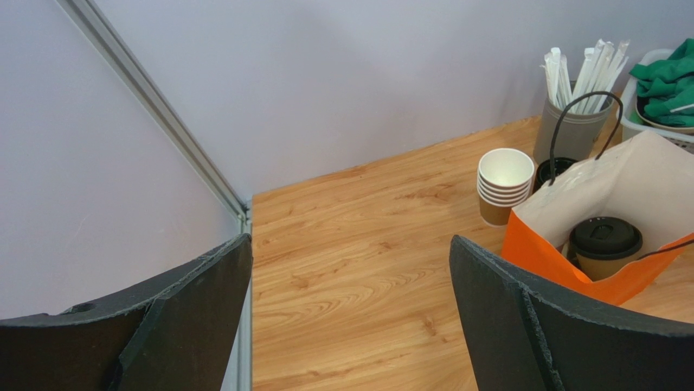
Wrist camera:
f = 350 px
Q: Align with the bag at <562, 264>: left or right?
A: right
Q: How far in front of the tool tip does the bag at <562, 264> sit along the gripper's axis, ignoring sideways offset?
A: approx. 10.2 cm
